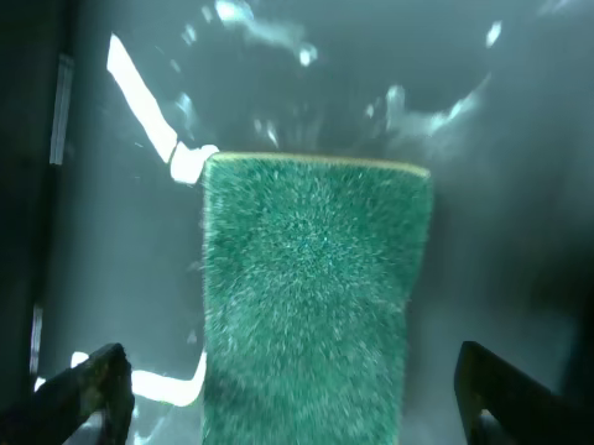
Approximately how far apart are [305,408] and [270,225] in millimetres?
48

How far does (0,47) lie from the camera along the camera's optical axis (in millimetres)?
95

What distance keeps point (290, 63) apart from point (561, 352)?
0.12 metres

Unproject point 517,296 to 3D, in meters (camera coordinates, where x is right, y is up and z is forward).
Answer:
(0.069, -0.023, 0.125)

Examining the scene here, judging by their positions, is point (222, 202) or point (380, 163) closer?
point (222, 202)

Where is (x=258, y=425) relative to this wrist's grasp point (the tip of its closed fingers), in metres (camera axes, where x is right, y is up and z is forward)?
(-0.008, -0.019, 0.008)

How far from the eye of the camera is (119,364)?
9.0cm

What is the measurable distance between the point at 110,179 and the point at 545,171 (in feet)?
0.43

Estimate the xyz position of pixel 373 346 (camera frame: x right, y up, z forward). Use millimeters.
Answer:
(19, -31, 100)

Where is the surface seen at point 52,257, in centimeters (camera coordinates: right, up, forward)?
(-7.7, -1.1, 12.5)

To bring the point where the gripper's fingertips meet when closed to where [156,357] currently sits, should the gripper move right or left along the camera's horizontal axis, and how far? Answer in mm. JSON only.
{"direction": "left", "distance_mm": 44}

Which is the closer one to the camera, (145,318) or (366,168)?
(366,168)

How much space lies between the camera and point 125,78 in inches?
4.62

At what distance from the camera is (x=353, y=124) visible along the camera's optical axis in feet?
0.39

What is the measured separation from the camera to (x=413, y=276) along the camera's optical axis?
9.6 cm

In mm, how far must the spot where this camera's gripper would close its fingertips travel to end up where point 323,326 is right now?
12

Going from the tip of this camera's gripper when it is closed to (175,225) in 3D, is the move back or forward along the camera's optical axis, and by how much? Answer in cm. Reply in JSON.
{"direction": "forward", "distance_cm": 2.9}

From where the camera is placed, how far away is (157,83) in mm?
118

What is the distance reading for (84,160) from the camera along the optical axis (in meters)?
0.12

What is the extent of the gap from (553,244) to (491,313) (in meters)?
0.03

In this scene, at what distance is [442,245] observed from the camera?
0.12 meters

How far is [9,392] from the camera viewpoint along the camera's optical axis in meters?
0.12

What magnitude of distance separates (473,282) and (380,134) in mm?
54
